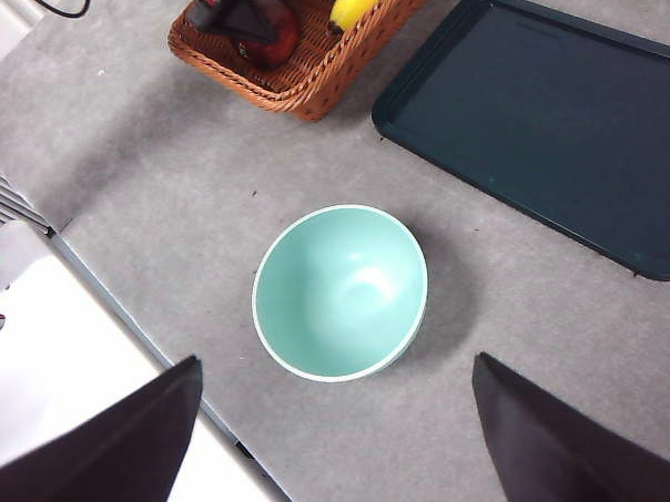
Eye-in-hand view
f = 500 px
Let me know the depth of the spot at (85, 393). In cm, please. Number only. 42.1
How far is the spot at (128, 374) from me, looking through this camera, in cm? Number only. 41.5
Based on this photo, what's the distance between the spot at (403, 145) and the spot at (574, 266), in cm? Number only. 16.2
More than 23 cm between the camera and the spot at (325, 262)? yep
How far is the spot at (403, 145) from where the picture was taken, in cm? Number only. 41.2
